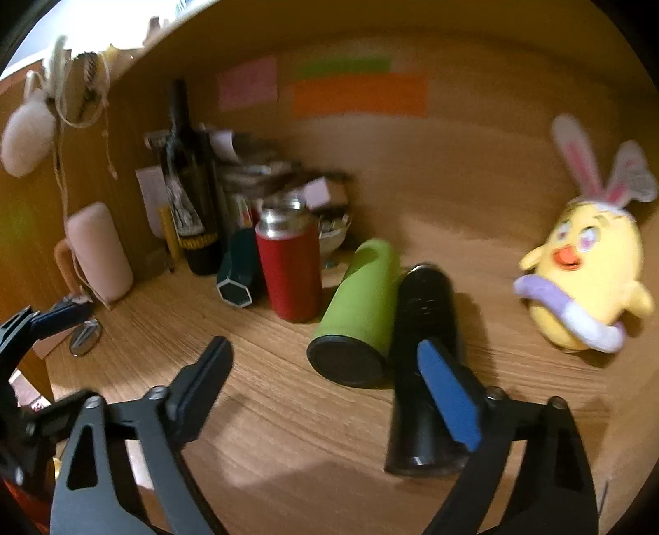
In reality, the red flask is 58mm wide.
The range from the camera to the red flask is 222mm.
